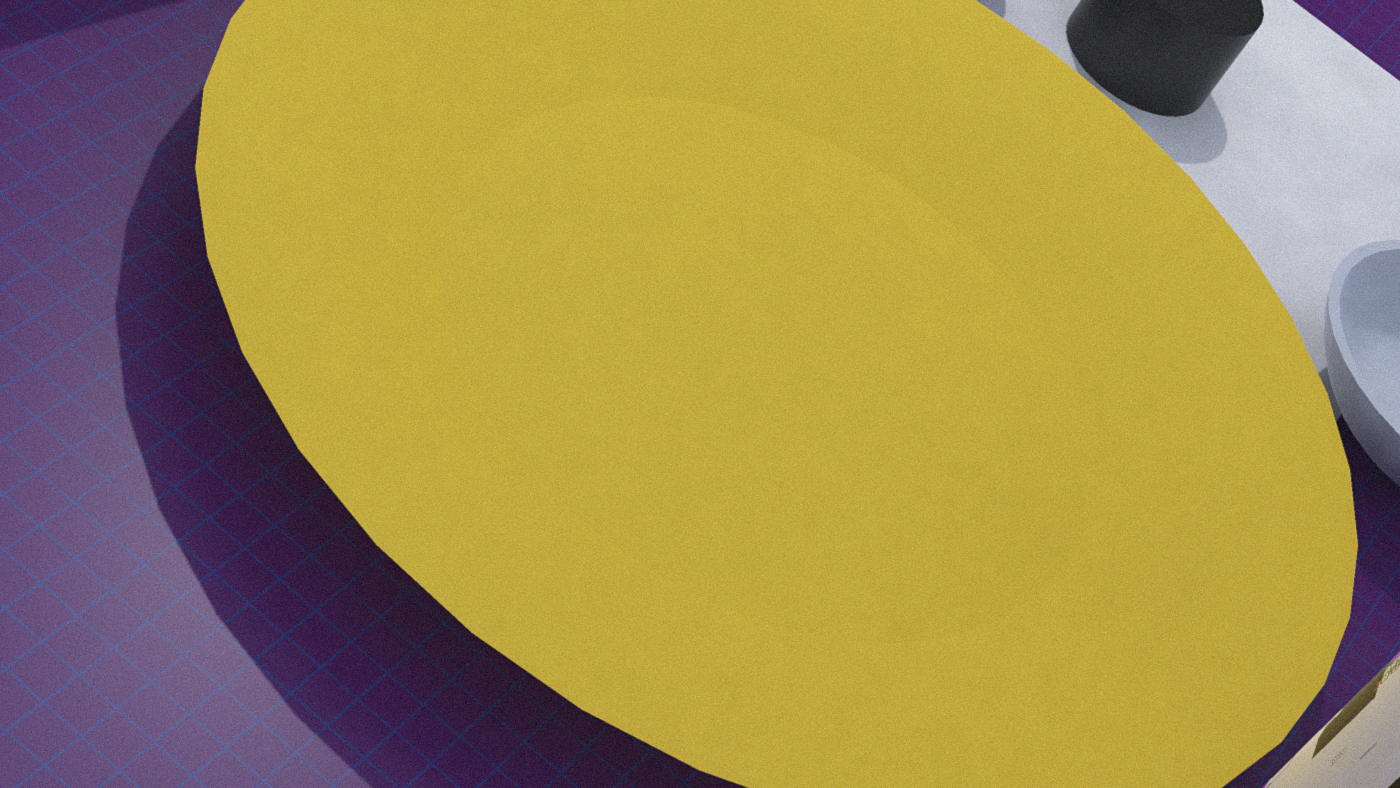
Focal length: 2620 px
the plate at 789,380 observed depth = 54.5 centimetres
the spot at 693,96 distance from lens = 59.4 centimetres
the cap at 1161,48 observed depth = 66.1 centimetres
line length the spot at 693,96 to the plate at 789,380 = 8.3 centimetres
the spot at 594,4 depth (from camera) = 59.0 centimetres
